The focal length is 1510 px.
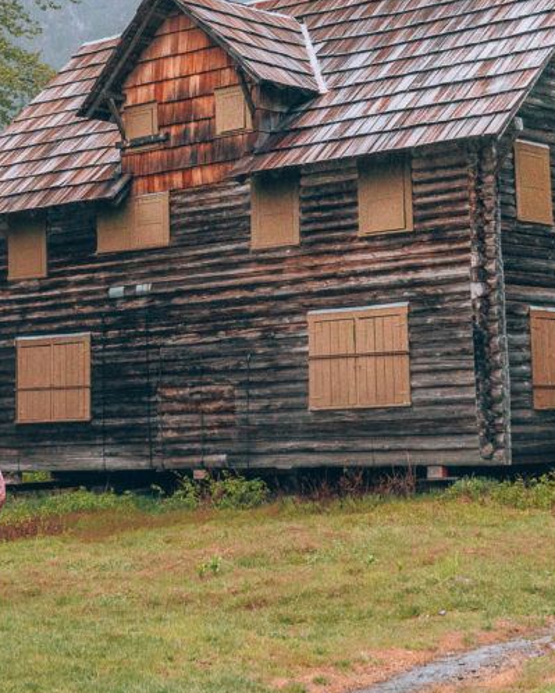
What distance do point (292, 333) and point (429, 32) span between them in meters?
6.62

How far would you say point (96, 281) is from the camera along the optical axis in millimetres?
32829

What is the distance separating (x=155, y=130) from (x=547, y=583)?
15972mm

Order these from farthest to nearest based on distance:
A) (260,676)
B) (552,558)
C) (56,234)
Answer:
1. (56,234)
2. (552,558)
3. (260,676)

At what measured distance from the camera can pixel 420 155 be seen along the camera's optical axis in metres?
27.8

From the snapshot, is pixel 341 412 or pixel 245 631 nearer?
pixel 245 631

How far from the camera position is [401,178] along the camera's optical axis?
91.7 ft

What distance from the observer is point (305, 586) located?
760 inches

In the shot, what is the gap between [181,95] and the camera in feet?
103

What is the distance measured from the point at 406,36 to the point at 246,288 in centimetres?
603

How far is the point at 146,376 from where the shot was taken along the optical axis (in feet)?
104

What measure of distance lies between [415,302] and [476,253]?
1.50 metres

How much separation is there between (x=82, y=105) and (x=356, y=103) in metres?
6.85

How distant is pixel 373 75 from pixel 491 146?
3753 millimetres

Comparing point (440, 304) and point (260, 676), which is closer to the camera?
point (260, 676)

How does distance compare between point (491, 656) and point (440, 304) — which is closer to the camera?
point (491, 656)

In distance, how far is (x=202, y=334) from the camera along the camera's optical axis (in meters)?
30.8

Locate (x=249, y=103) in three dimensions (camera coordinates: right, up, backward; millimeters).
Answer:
(-560, 4866, -30050)

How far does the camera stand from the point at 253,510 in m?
27.7

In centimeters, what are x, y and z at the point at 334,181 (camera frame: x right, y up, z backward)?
(110, 317, -2888)

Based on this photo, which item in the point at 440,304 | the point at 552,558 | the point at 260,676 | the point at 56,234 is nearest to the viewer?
the point at 260,676

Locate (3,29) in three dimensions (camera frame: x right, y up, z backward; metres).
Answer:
(-8.75, 10.09, -47.72)

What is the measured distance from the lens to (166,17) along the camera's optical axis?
3156 centimetres
